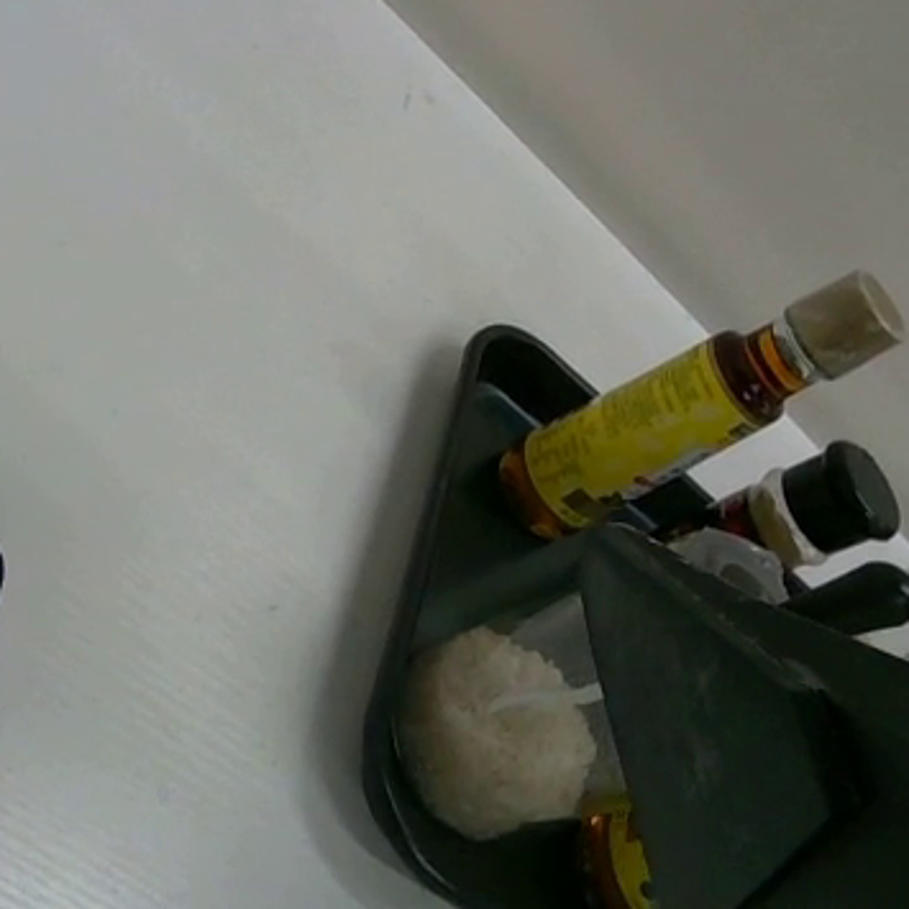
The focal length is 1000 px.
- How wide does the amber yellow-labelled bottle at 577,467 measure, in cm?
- 3.5 cm
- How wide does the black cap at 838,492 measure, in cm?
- 3.9 cm
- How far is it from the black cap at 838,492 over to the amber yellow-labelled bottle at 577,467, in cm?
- 9.4 cm
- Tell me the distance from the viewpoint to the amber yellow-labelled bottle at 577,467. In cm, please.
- 37.7 cm
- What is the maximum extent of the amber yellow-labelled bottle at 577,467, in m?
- 0.149 m
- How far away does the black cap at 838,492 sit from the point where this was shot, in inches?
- 14.3 in
